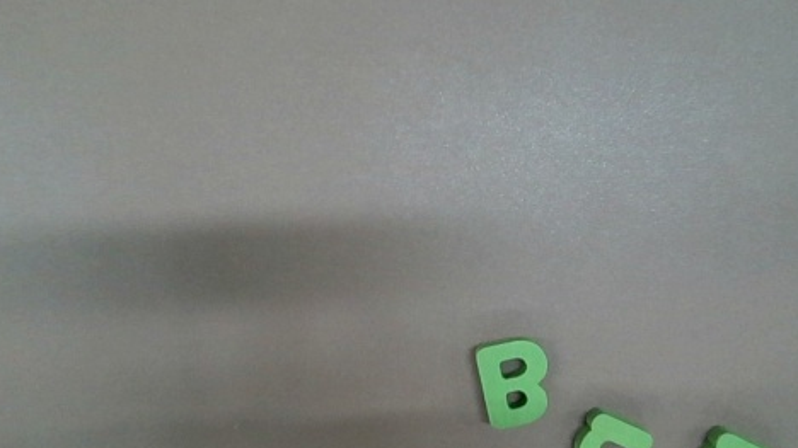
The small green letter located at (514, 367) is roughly 2.3 cm across.
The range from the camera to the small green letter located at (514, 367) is 24.4 cm.
